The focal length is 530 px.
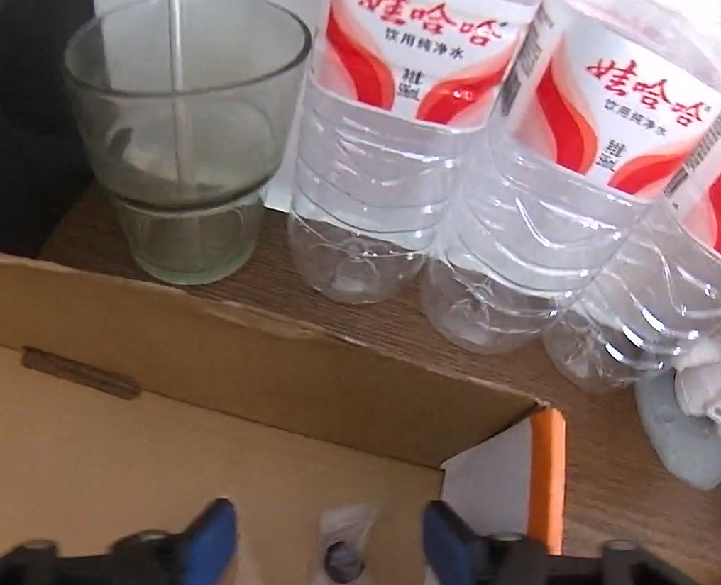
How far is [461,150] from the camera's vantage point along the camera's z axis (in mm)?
158

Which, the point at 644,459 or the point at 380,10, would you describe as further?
the point at 644,459

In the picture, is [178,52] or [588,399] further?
[588,399]

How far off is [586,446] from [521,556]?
0.159 m

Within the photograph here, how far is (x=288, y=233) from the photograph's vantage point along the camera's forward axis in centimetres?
22.6

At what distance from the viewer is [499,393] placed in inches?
5.59

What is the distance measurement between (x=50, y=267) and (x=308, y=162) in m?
0.091

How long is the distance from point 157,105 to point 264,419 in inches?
4.52

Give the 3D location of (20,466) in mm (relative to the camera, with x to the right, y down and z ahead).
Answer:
(-129, 61, 162)

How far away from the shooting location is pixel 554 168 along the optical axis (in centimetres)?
15.0

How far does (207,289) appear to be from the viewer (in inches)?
9.02

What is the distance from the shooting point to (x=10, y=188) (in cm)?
18.2

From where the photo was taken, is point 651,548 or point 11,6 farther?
point 651,548

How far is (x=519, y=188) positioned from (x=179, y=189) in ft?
0.368

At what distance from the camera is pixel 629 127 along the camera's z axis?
0.431 ft

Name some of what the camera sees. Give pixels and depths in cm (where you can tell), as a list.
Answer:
- small clear packet [343,562]
- glass cup [187,138]
- brown wooden bench [600,442]: 22.1 cm

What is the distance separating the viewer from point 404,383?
5.84 inches

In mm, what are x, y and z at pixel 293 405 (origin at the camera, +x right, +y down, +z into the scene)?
(-22, 37, 172)
